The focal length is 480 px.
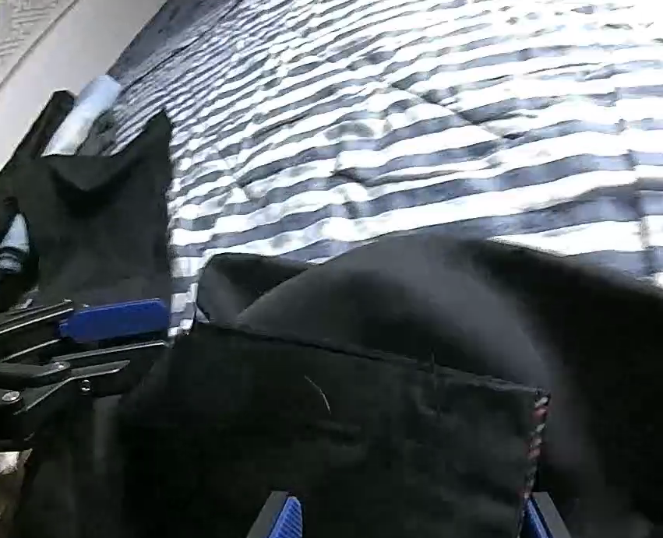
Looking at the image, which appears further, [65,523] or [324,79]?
[324,79]

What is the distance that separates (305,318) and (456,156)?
112 millimetres

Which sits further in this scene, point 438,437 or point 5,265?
point 5,265

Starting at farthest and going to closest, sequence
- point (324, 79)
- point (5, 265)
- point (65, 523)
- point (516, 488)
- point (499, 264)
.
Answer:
point (5, 265) > point (324, 79) > point (65, 523) > point (499, 264) > point (516, 488)

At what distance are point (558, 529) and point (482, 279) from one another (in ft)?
0.243

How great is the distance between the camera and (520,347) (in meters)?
0.121

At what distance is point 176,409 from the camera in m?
0.167

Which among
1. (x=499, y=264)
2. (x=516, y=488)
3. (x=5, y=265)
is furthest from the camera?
(x=5, y=265)

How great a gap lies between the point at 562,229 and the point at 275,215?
0.518 ft

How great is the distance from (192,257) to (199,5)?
745mm

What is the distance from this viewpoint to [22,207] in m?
0.457

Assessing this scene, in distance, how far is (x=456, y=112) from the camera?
230 mm

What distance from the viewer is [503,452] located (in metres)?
0.098

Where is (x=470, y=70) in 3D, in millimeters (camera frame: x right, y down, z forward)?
(71, -113, 243)

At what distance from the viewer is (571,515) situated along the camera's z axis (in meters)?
0.102

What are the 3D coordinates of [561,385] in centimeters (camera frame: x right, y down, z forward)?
(6.1, 3.0, 11.5)

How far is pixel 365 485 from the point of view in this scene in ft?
0.383

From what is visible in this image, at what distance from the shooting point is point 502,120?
0.691ft

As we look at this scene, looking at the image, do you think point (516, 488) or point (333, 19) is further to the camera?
point (333, 19)

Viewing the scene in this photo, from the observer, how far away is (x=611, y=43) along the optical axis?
19.9 cm

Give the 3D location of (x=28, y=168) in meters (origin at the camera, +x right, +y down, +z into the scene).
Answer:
(-0.356, -0.134, 0.475)

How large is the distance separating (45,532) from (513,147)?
35.1 cm
